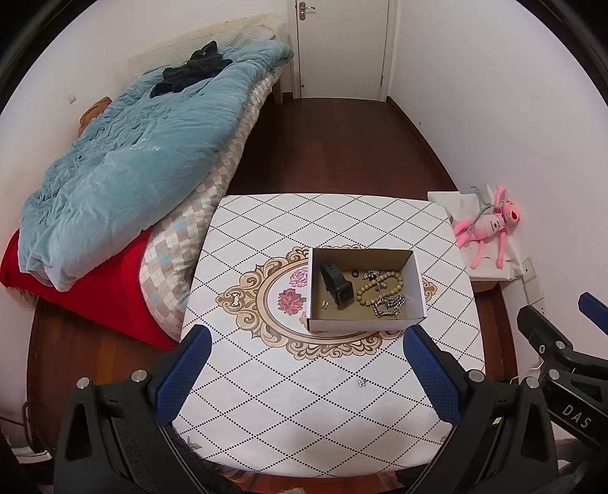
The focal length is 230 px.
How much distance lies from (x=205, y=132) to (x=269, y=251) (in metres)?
0.378

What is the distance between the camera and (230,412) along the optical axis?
297 mm

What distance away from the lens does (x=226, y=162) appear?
2.084ft

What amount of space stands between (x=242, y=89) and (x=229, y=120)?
12.90 inches

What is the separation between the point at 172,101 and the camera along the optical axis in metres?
0.836

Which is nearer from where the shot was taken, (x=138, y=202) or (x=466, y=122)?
(x=138, y=202)

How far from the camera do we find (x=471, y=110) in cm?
76.4

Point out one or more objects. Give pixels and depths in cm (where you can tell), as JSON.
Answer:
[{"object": "small dark ring", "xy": [355, 274]}, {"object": "silver chain", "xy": [388, 306]}, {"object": "cardboard box", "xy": [365, 323], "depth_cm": 31.8}, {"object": "bed", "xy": [125, 182], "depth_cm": 36.0}, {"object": "beaded bracelet", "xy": [380, 289]}, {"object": "blue quilt", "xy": [114, 160]}]

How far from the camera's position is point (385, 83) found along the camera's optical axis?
1693 millimetres

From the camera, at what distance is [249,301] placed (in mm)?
399

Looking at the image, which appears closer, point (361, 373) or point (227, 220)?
point (361, 373)

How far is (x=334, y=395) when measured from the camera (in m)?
0.313

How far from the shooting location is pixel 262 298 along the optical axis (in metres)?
0.401

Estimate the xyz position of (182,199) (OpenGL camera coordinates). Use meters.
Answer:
(-0.294, 0.140, -0.488)

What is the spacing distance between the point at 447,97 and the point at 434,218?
3.551 ft

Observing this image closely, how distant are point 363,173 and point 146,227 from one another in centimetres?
115.6

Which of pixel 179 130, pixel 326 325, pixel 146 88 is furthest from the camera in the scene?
pixel 146 88

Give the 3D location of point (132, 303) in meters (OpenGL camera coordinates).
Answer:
(-0.374, -0.098, -0.392)
